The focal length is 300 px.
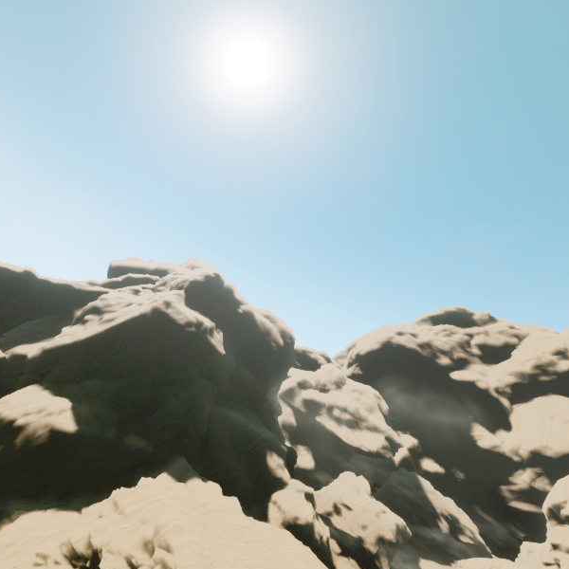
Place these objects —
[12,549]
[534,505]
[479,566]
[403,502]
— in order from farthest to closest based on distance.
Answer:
[534,505]
[403,502]
[479,566]
[12,549]

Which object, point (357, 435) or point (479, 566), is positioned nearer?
point (479, 566)

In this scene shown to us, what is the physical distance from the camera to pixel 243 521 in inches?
1197

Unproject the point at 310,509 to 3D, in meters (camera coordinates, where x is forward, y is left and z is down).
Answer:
(38.78, -3.34, 29.17)

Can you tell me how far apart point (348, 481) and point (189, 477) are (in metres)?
41.7

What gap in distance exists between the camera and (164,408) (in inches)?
1572

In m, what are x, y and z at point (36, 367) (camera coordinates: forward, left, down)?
(36.38, 30.33, 10.28)

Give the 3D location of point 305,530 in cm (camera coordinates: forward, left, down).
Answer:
(3685, -260, 3030)

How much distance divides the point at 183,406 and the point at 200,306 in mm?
19384

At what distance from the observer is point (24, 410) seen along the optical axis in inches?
1152

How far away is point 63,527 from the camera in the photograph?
75.5 feet

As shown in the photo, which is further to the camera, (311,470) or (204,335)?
(311,470)

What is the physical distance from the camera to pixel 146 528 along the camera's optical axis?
2237 centimetres

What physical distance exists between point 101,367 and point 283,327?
137 feet

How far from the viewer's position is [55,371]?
36.2 m

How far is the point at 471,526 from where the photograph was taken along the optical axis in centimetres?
6685

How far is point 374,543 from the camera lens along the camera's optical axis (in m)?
48.8

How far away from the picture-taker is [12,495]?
2561cm

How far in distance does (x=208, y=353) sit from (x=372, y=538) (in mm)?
40469

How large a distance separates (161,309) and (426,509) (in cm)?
6971

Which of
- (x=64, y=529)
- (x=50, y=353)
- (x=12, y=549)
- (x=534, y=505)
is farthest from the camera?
(x=534, y=505)

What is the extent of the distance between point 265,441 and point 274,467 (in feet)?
14.3
